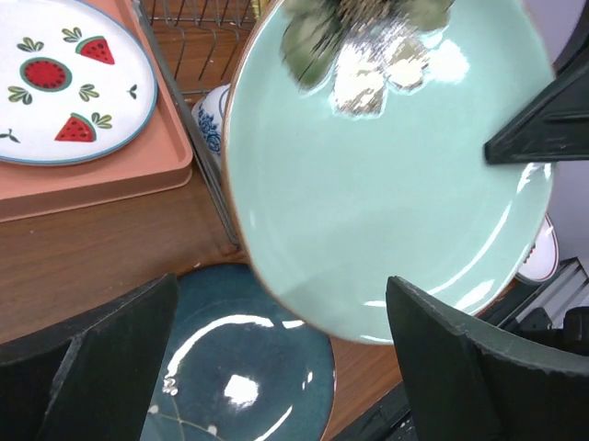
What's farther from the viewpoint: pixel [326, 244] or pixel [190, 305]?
Pixel [190, 305]
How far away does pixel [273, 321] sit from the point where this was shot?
38.1 centimeters
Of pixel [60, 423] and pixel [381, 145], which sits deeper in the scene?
Pixel [381, 145]
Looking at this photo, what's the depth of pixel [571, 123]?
19.1 centimeters
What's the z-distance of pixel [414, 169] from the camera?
19.5 centimeters
